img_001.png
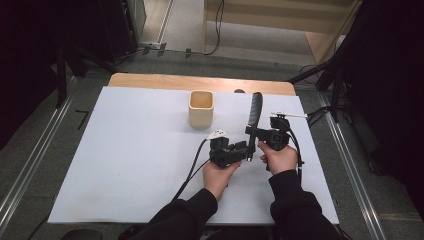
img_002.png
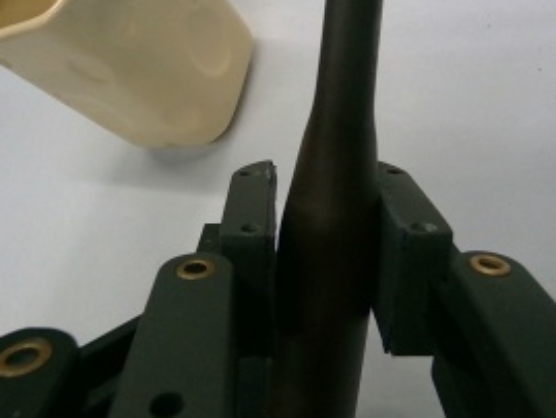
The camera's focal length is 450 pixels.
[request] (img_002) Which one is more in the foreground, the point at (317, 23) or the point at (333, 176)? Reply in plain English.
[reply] I'd say the point at (333, 176).
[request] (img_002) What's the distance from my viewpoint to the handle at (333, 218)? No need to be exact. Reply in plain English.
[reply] The camera is 86 millimetres from the handle at (333, 218).
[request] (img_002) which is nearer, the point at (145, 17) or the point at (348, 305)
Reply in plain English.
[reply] the point at (348, 305)
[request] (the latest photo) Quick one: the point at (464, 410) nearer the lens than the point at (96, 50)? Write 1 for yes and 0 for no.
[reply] 1
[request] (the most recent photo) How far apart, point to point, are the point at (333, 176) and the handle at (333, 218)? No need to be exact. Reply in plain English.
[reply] My estimate is 8 millimetres.
